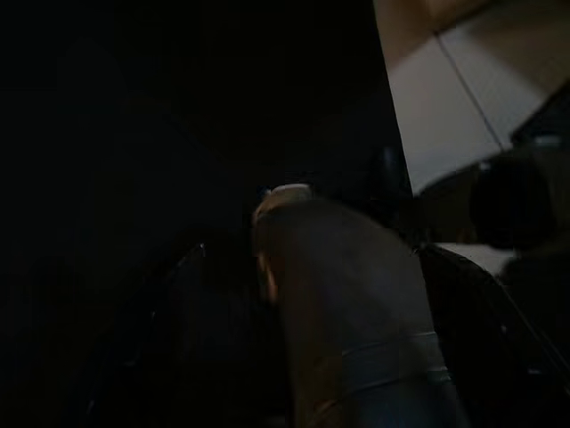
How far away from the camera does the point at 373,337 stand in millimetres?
109

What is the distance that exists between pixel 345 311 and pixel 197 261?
52 mm

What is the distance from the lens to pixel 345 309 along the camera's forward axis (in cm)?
12.1

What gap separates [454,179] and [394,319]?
0.263 meters

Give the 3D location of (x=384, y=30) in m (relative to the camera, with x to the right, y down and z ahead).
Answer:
(0.160, -0.309, 0.588)

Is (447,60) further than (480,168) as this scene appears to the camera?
Yes

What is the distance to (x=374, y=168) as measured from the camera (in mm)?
592

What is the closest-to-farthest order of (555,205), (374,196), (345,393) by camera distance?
(345,393), (555,205), (374,196)

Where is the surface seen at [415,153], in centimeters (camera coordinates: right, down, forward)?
(21.6, -10.6, 60.4)

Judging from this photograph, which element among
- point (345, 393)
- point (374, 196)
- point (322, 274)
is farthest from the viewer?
point (374, 196)

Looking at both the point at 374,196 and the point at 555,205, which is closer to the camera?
the point at 555,205

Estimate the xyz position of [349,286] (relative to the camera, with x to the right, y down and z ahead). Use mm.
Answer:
(22, 26, 129)

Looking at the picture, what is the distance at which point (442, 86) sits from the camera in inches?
23.95

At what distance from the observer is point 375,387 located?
3.80 inches

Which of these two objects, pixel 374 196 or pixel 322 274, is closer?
pixel 322 274

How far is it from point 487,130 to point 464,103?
0.213ft

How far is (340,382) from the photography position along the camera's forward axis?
0.103 metres

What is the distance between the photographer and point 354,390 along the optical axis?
9.8 cm

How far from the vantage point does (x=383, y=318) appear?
0.372 ft

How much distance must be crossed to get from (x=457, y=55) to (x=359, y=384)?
26.57 inches

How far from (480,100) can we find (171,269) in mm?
690

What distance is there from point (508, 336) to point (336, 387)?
0.050 m

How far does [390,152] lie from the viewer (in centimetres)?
59.2
